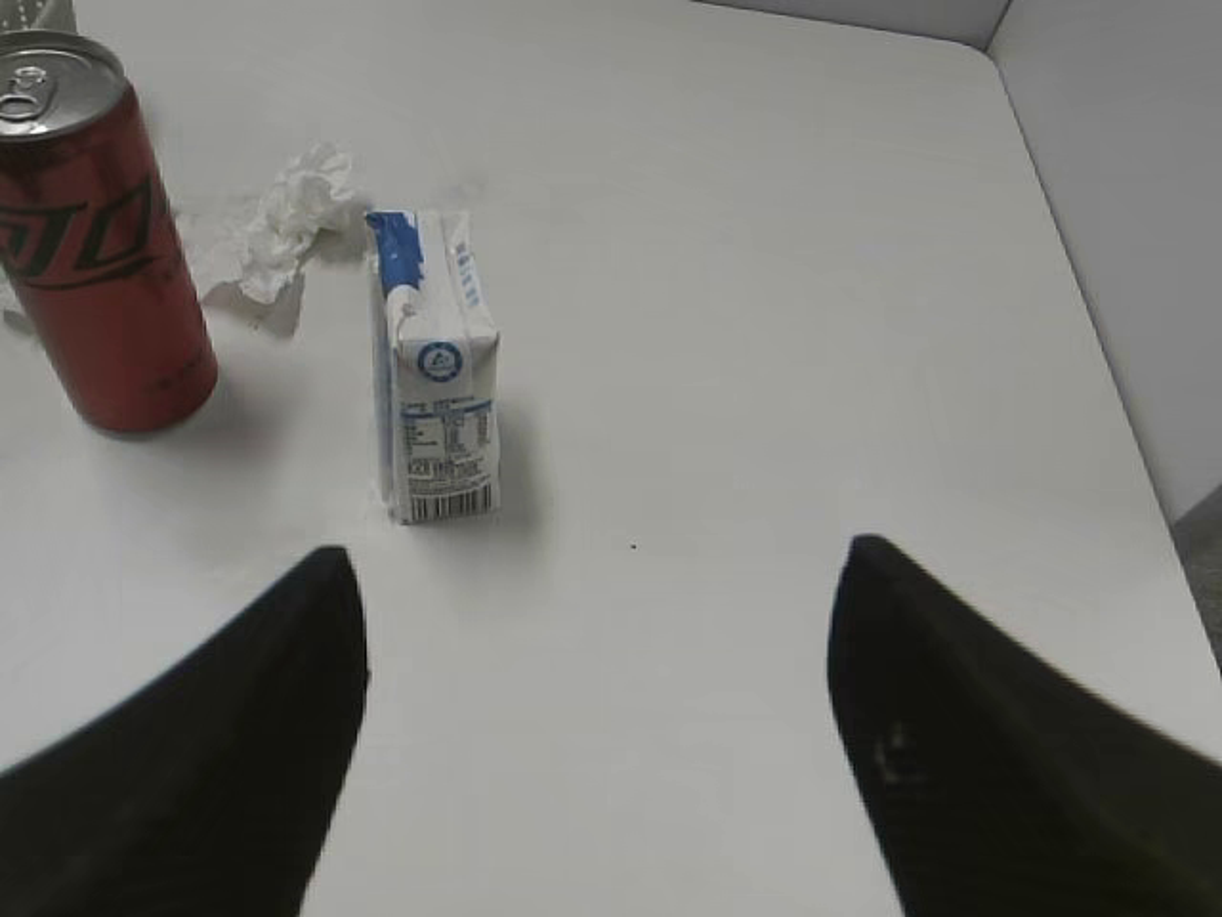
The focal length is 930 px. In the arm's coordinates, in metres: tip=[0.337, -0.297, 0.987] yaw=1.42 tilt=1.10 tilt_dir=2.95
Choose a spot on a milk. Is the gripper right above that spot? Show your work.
Milk: at (442, 381)
Where the gripper would land: below the picture
Error right in the picture ≈ -0.039 m
Error up in the picture ≈ 0.141 m
Picture right, in the arm's axes = (cos(yaw), sin(yaw)) = (cos(1.42), sin(1.42)) = (0.150, 0.989)
Picture up, in the arm's axes = (-sin(yaw), cos(yaw)) = (-0.989, 0.150)
Move = error right · picture right + error up · picture up = -0.039 · (0.150, 0.989) + 0.141 · (-0.989, 0.150) = (-0.145, -0.017) m
New position = tip + move = (0.337, -0.297) + (-0.145, -0.017) = (0.192, -0.314) m
Distance to move = √((-0.145)² + (-0.017)²) = 0.146 m
Lined up (within 0.02 m)? 0.146 ≥ 0.02, so no
